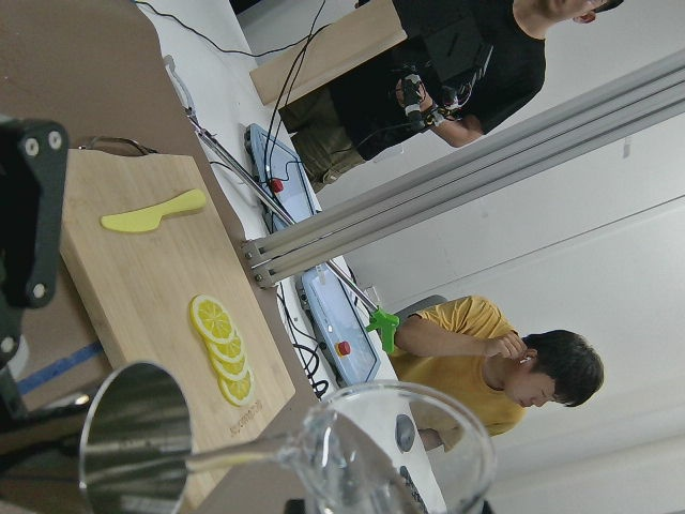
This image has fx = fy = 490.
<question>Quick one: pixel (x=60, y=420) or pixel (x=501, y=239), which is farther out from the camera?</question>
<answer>pixel (x=501, y=239)</answer>
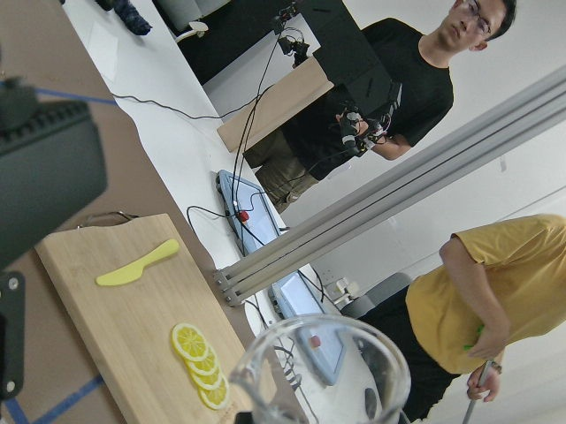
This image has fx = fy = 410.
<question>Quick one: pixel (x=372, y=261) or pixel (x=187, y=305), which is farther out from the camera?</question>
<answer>pixel (x=372, y=261)</answer>
